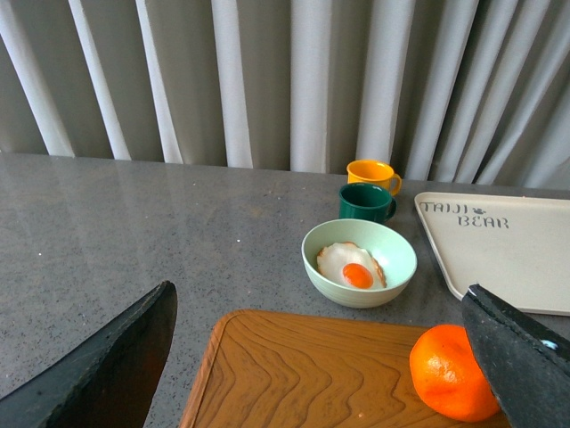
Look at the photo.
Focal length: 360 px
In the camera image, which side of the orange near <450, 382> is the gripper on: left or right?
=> left
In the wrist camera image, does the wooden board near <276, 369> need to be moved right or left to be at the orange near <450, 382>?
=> right
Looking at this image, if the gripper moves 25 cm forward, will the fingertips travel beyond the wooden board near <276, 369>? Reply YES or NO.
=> YES
